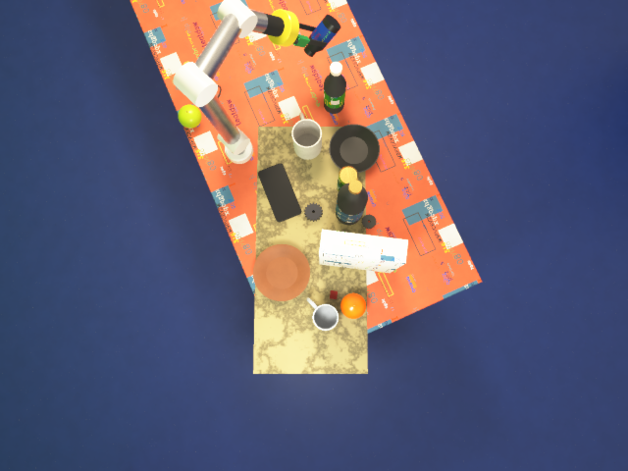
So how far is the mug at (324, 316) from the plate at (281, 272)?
Close to 0.17 m.

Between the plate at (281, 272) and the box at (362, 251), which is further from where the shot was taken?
The plate.

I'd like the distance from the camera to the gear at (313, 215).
Close to 1.49 m.

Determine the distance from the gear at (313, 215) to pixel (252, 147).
Just about 0.26 m.

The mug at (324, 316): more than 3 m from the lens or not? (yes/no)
no

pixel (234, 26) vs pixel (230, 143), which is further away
Pixel (230, 143), by depth.

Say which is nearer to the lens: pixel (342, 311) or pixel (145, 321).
pixel (342, 311)

